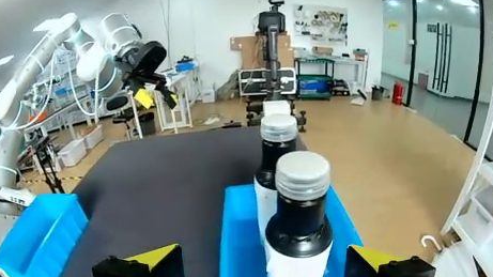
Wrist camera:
How wide must the gripper open to fit around the grey cap near 278,127? Roughly is fine. Don't use digits.
four centimetres

Next, the distance between the grey cap near 278,127 and the bottle near 299,237. Roughly is fine. Don't use digits.
twelve centimetres

In terms of depth, which comes first from the camera: the grey cap near 278,127 or the bottle near 299,237?
the bottle

